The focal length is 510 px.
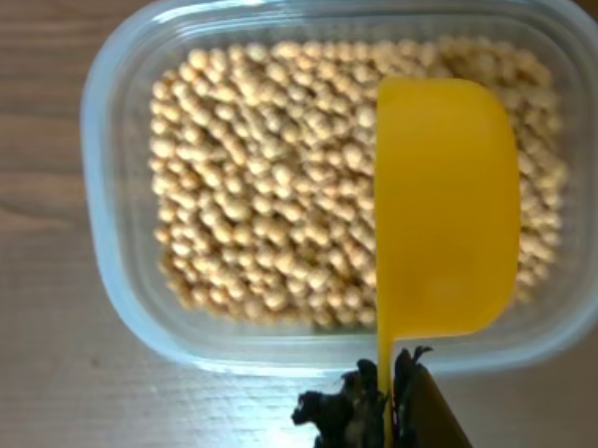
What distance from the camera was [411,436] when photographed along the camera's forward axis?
6.8cm

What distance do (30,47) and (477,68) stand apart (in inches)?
7.45

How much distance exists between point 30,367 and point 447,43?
23.7cm

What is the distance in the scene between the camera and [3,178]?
248mm

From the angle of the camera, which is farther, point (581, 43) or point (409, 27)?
point (409, 27)

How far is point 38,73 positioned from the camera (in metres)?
0.24

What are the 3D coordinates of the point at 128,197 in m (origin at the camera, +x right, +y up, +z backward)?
(-0.053, 0.008, -0.170)

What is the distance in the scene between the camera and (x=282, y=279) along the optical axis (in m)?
0.18

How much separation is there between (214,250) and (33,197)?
11.5 centimetres

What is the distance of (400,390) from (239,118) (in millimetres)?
119

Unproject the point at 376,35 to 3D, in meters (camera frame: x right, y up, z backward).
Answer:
(0.025, 0.060, -0.162)

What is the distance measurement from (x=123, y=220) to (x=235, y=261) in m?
0.04

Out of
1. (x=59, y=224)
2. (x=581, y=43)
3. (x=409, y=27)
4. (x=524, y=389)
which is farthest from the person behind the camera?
(x=59, y=224)

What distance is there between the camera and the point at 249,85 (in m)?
0.17

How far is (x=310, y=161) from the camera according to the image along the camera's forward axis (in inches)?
6.77

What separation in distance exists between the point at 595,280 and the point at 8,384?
0.26 metres

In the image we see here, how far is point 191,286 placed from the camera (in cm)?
17.9

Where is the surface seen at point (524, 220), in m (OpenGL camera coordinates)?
(0.076, 0.001, -0.163)

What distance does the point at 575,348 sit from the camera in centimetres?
21.6

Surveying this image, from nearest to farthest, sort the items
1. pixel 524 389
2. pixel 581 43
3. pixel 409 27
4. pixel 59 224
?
pixel 581 43 < pixel 409 27 < pixel 524 389 < pixel 59 224

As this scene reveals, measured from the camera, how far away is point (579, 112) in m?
0.15

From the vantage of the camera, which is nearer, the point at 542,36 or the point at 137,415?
the point at 542,36
